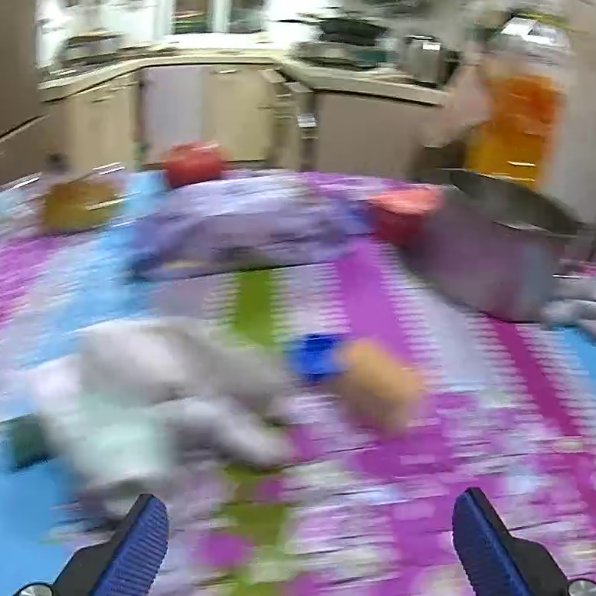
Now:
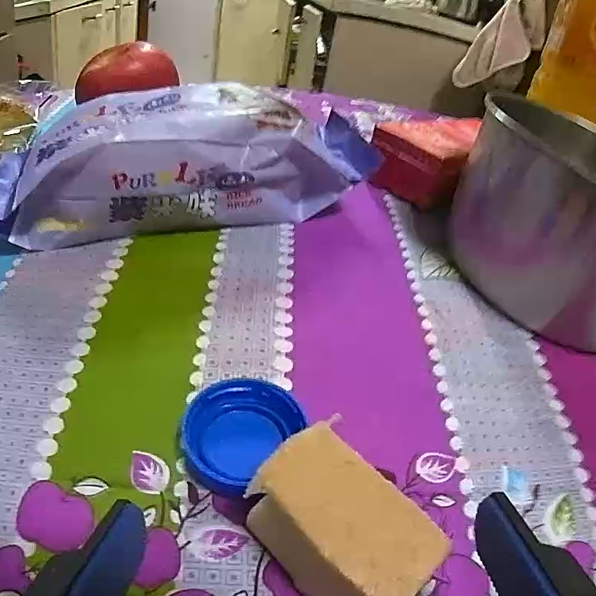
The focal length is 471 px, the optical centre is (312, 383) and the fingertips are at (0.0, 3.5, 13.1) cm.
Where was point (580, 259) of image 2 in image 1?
[500, 268]
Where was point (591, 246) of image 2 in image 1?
[506, 259]
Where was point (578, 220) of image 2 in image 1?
[492, 243]
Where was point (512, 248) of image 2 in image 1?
[460, 267]
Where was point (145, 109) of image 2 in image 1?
[229, 193]
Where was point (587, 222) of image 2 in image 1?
[497, 244]
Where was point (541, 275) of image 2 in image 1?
[478, 280]
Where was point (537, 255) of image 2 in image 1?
[475, 269]
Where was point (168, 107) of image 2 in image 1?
[244, 192]
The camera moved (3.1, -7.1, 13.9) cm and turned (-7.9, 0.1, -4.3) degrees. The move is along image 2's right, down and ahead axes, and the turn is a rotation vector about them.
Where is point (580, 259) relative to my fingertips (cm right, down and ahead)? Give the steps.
In image 1: (500, 268)
Lens distortion: too large to triangulate
Depth by eye: about 18.1 cm
Right of the camera: about 12.0 cm
Down from the camera: about -5.6 cm
Offset = (right, down, depth) - fingertips = (12.0, -5.6, 18.1) - (0.0, 3.5, 13.1) = (12.0, -9.1, 5.0) cm
Between the fingers? no
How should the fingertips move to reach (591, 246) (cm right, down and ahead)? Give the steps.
In image 1: (506, 259)
Lens distortion: too large to triangulate
Depth by eye: about 17.4 cm
Right of the camera: about 12.3 cm
Down from the camera: about -6.0 cm
Offset = (right, down, depth) - fingertips = (12.3, -6.0, 17.4) - (0.0, 3.5, 13.1) = (12.3, -9.5, 4.3) cm
Between the fingers? no
